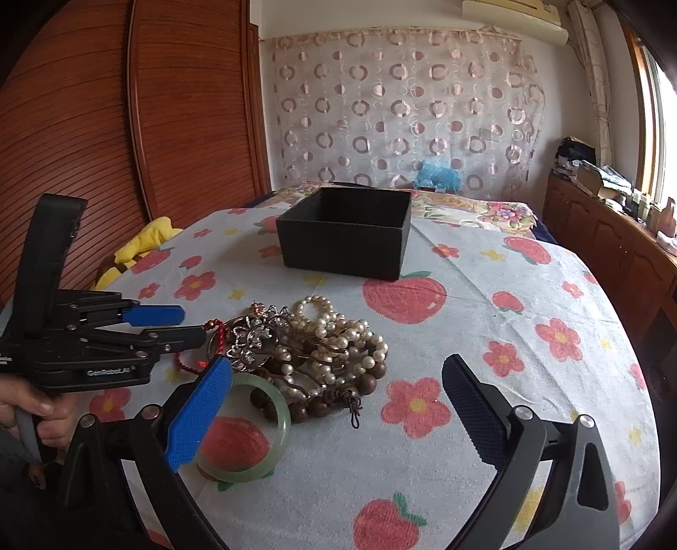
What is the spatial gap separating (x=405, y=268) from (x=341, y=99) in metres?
2.081

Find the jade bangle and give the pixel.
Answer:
(249, 435)

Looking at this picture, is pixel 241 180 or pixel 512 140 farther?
pixel 512 140

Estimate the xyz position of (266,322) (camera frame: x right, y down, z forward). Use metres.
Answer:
(-0.053, 0.028, 0.192)

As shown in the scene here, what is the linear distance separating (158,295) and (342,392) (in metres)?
0.250

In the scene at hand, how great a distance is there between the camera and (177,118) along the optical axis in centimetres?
73.1

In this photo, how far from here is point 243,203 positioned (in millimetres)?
1280

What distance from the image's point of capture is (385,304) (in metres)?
0.226

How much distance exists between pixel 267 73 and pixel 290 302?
2474mm

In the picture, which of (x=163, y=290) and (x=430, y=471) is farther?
(x=163, y=290)

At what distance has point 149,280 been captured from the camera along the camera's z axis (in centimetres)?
29.0

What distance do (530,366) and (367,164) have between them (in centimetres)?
213.3

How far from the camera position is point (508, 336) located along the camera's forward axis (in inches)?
7.07

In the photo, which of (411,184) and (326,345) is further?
(411,184)

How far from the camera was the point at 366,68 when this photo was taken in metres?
1.511

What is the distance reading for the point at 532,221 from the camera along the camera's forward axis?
100.1 cm

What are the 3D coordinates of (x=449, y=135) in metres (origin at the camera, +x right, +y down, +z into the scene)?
(0.876, -1.173, 1.659)

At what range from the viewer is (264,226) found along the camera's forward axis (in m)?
0.395

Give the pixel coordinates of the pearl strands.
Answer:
(334, 334)
